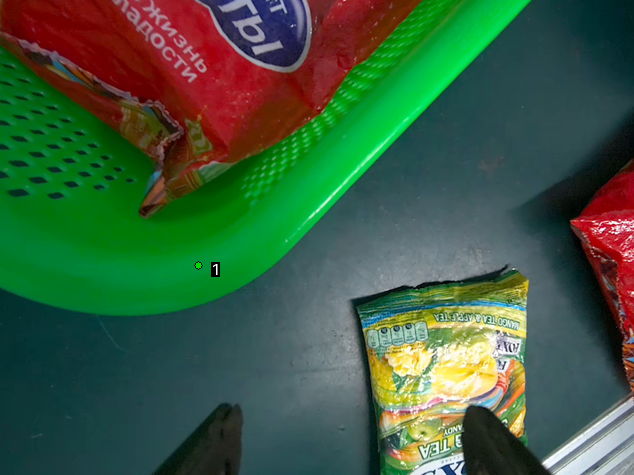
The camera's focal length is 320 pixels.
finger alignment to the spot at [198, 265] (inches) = left by 2.1 / up by 1.4
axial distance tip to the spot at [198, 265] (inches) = 1.2
